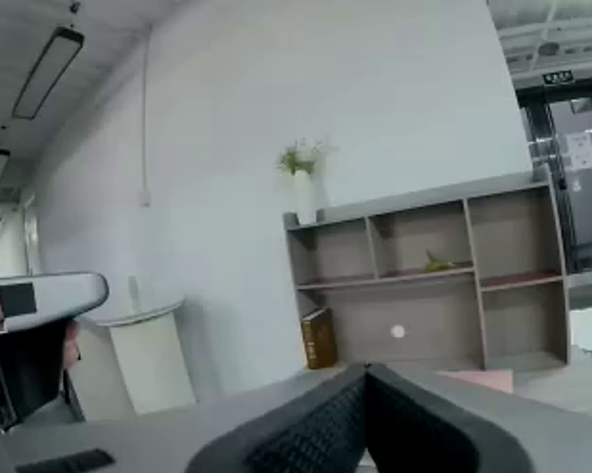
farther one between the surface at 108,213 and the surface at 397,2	the surface at 108,213
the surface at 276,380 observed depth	4.2 ft
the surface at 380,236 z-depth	3.2 ft
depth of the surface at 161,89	5.4 ft
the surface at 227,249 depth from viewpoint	4.5 ft
